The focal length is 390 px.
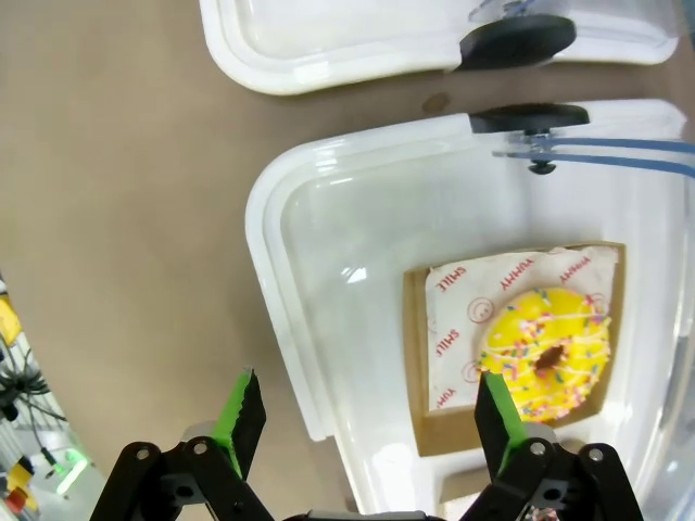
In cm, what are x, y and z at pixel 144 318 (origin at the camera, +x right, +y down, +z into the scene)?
(-14.4, 3.4, 24.5)

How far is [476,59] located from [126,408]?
343 mm

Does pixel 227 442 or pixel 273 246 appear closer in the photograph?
pixel 227 442

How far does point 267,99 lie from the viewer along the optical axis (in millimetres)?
207

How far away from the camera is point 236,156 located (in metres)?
0.215

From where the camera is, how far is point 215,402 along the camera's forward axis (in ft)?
0.872

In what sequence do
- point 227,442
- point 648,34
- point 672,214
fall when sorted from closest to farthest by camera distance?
1. point 227,442
2. point 648,34
3. point 672,214

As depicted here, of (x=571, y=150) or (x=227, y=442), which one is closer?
(x=227, y=442)

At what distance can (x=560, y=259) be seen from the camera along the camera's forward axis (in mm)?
233

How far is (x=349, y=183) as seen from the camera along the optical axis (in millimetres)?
216

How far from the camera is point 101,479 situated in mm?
445

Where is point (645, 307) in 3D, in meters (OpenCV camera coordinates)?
(0.227, 0.030, 0.246)

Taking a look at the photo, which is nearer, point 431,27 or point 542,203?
point 431,27

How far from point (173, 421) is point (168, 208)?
167 mm

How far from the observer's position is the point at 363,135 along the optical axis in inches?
7.51

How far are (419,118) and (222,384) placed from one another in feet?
0.717

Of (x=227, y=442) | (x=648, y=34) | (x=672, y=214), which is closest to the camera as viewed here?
(x=227, y=442)

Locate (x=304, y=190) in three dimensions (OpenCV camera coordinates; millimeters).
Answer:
(-27, -44, 214)

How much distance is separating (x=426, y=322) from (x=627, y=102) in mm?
194

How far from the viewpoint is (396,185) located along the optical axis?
0.218 m

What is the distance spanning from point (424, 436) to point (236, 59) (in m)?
0.259

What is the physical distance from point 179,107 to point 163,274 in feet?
0.346

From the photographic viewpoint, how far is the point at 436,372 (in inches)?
10.05
